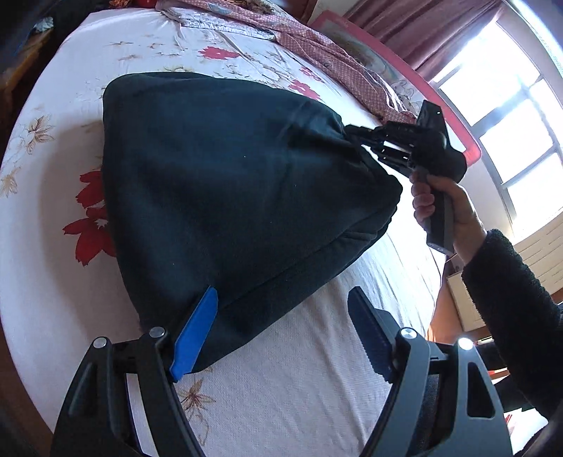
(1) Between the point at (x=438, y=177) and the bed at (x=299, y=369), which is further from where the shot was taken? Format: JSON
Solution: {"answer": "point at (x=438, y=177)"}
